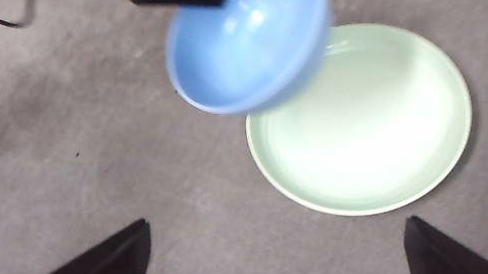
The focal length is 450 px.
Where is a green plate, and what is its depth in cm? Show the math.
Pixel: (375, 132)
Edges: (295, 200), (440, 50)
Size in pixels = √((440 − 295)² + (200 − 50)²) = 209 px
Real size ≈ 19.5 cm
Distance from the camera = focal length × real size / size in pixels = 450 × 19.5 / 209 = 42.0 cm
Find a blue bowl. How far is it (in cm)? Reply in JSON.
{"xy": [243, 54], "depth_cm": 40.2}
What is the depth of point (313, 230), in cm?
39.4
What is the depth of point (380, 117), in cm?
43.3
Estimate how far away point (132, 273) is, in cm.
10.9
